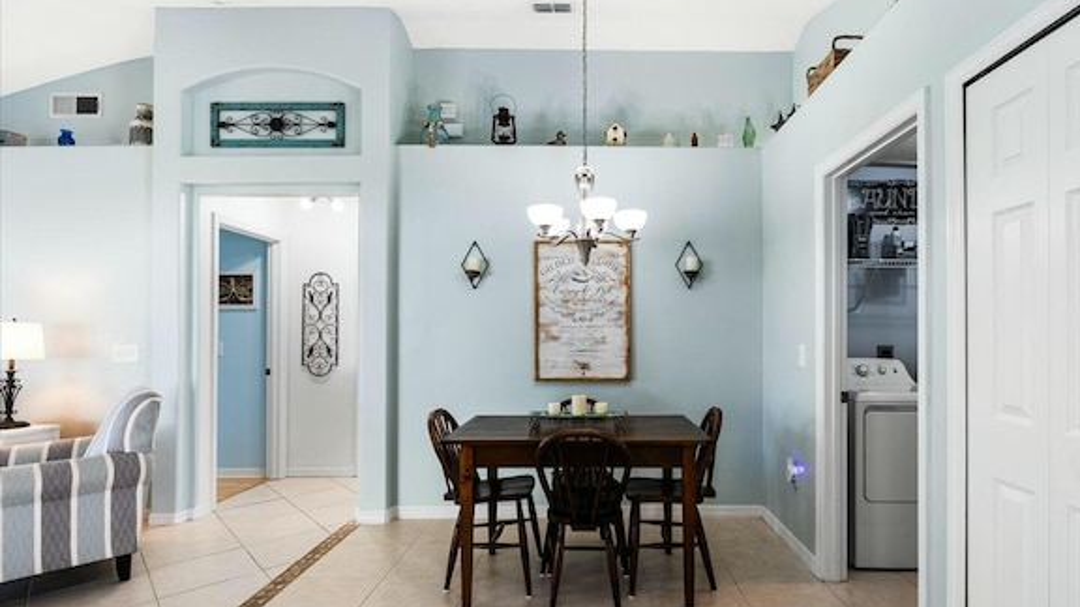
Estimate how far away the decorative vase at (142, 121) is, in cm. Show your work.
Edge pixels: (141, 103), (140, 145)
Physical size ≈ 29.5 cm
Size in the image = √((141 - 140)² + (145 - 103)²) = 42 px
Focal length ≈ 640 px
Distance from the camera = focal length · physical size / size in the image = 640 · 29.5 / 42 = 449.5 cm
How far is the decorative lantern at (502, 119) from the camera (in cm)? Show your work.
Edge pixels: (503, 94), (503, 145)
Physical size ≈ 37.0 cm
Size in the image = 145 - 94 = 51 px
Distance from the camera = focal length · physical size / size in the image = 640 · 37.0 / 51 = 464.3 cm
